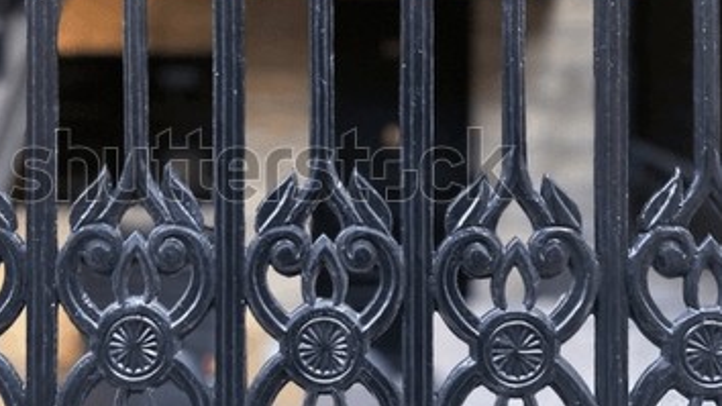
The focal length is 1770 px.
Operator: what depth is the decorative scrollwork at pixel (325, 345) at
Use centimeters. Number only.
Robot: 136.1
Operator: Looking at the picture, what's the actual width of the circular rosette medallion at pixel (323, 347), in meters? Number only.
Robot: 0.060
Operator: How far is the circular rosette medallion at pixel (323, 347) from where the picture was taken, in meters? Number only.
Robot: 1.361
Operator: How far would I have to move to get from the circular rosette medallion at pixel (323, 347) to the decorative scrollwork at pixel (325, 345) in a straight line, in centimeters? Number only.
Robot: 0.2
